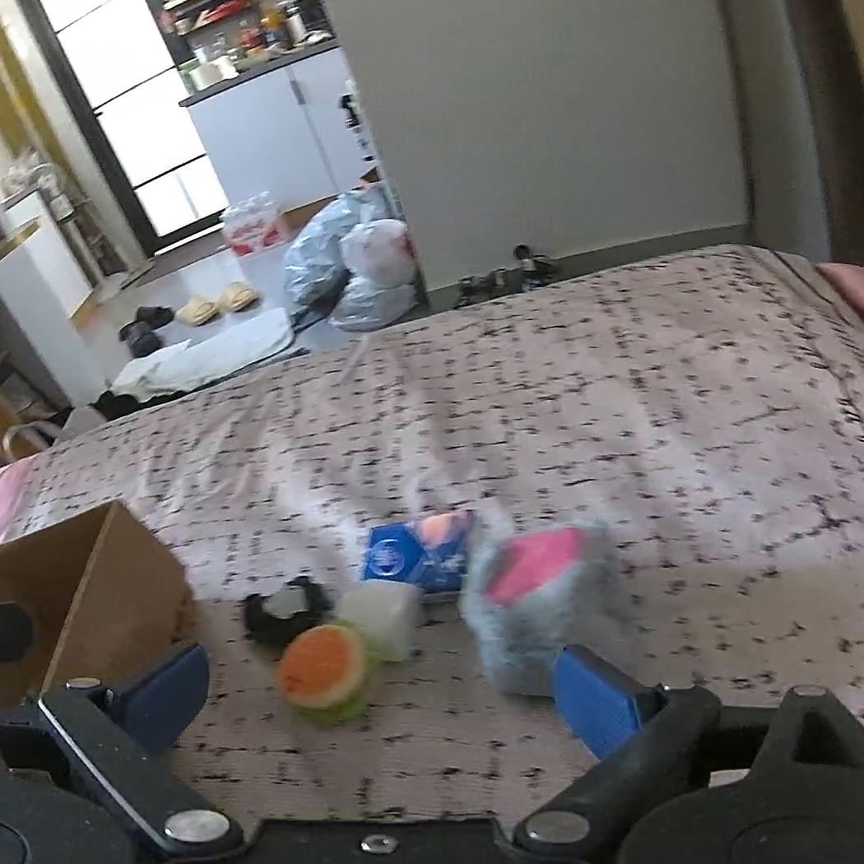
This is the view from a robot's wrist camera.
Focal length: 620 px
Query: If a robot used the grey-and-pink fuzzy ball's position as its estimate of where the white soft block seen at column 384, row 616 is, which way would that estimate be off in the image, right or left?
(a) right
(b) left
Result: (a) right
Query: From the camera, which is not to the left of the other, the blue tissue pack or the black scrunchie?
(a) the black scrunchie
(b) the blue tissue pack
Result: (b) the blue tissue pack
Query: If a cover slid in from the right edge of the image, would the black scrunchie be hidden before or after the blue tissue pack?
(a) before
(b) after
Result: (b) after
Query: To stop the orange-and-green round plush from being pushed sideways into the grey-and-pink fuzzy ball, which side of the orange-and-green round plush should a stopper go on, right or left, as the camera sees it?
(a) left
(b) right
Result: (b) right
